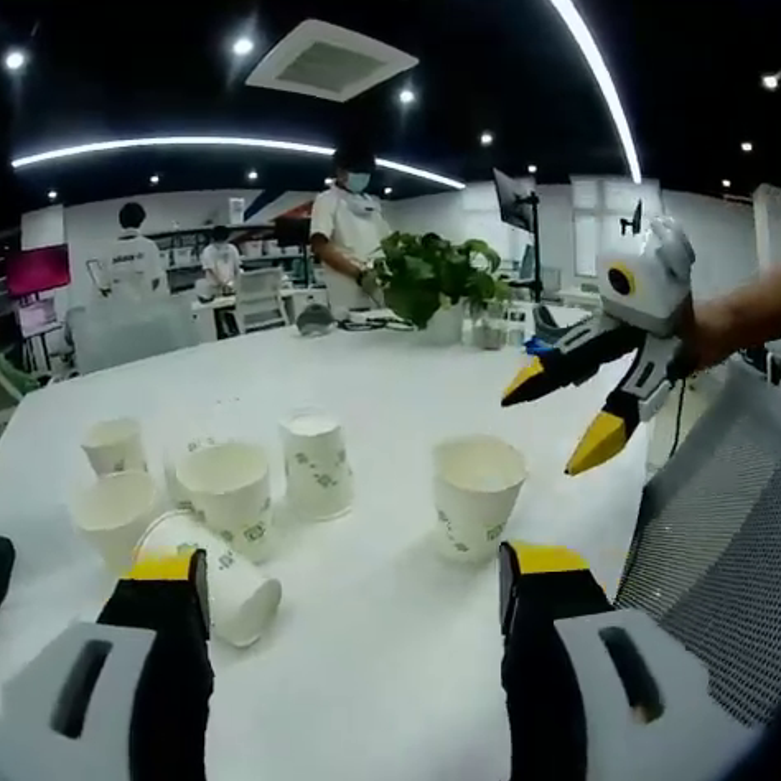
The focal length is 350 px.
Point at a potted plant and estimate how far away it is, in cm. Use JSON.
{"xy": [434, 275], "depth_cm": 78.7}
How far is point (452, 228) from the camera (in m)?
5.789
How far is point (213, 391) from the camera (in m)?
0.655
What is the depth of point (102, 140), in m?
2.171
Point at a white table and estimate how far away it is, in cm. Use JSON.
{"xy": [374, 669], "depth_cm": 16.3}
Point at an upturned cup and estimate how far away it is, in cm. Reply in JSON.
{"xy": [315, 467], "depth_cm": 29.1}
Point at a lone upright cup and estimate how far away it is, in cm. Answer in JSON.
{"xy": [477, 495], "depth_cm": 20.8}
